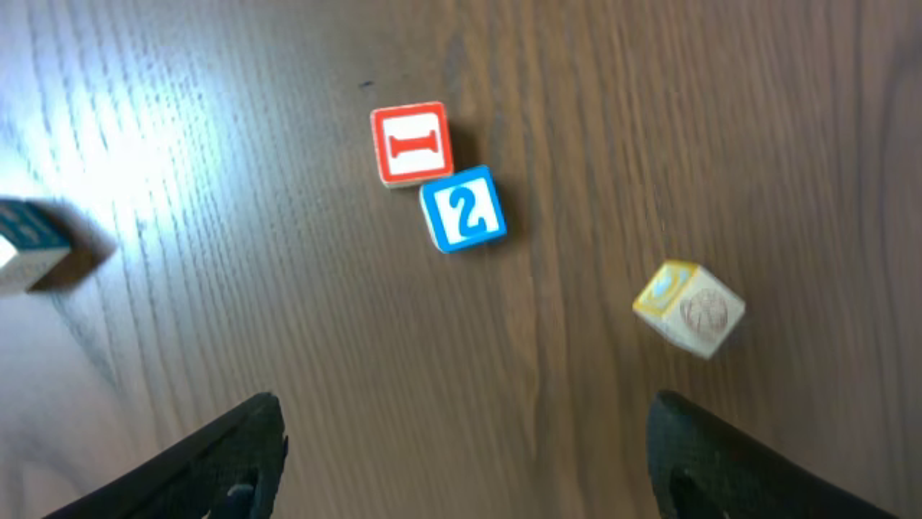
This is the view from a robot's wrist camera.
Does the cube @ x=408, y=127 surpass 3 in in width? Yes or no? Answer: No
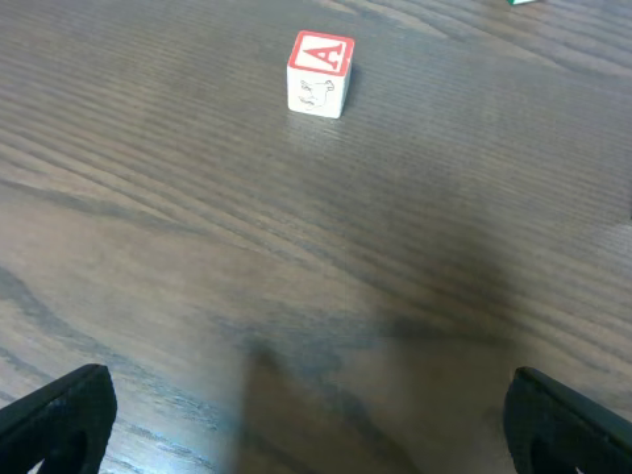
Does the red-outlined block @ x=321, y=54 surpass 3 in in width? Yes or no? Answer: No
